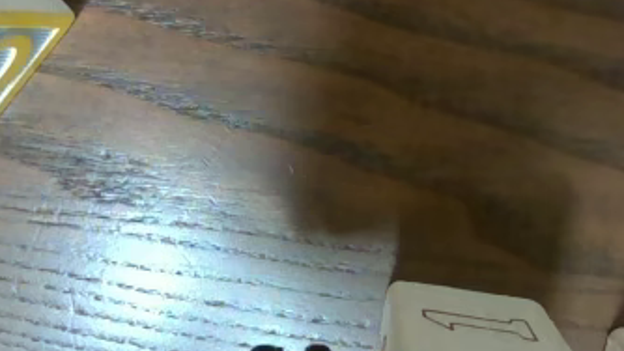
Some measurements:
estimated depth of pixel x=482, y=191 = 113mm
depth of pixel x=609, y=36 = 106mm
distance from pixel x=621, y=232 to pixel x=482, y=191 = 27mm
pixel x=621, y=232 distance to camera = 114mm
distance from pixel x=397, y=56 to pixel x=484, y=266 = 43mm
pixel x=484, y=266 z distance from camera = 117mm
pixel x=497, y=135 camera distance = 111mm
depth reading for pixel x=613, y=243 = 115mm
